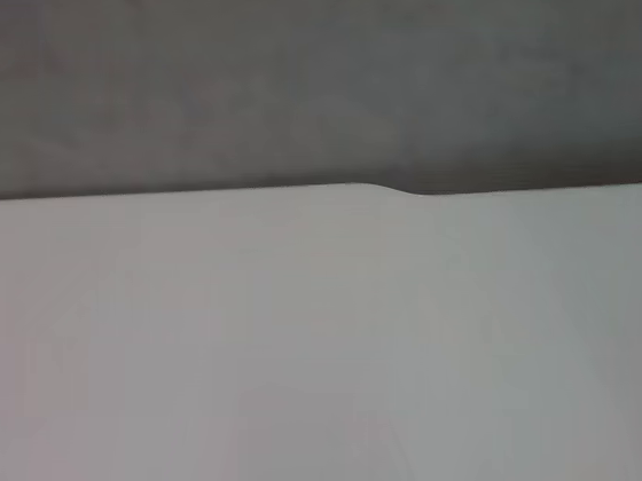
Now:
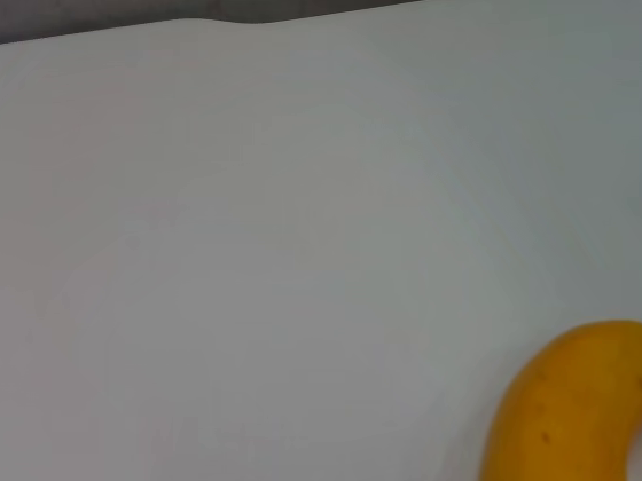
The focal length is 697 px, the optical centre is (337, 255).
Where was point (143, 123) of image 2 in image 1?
[343, 282]
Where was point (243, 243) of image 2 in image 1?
[424, 408]
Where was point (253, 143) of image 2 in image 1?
[432, 314]
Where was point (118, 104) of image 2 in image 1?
[323, 261]
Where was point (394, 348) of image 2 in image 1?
out of view
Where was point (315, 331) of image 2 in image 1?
out of view
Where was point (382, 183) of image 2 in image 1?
[540, 370]
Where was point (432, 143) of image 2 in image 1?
[585, 337]
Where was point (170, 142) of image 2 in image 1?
[364, 303]
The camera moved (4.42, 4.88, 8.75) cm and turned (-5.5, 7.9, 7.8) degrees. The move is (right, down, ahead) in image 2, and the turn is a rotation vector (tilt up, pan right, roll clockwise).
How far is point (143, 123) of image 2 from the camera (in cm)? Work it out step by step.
Match in image 1: (343, 282)
Lens distortion: small
With the camera's turn undone = (343, 282) rotated by (5.5, -7.9, -7.8) degrees = (246, 221)
Disparity in x = 246 - 143 = 103 px
Pixels from centre = 246 - 337 = -91 px
Depth = (focal length * move right - pixels from centre * move ahead) / disparity = (697 * 4.42 - (-91) * 8.75) / 103 = (3080.74 - (-796.25)) / 103 = 3876.99 / 103 = 37.6 cm
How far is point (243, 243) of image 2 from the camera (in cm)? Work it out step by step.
Match in image 1: (424, 408)
Lens distortion: small
With the camera's turn undone = (424, 408) rotated by (5.5, -7.9, -7.8) degrees = (342, 332)
Disparity in x = 342 - 243 = 99 px
Pixels from centre = 342 - 337 = 5 px
Depth = (focal length * move right - pixels from centre * move ahead) / disparity = (697 * 4.42 - 5 * 8.75) / 99 = (3080.74 - 43.75) / 99 = 3036.99 / 99 = 30.7 cm
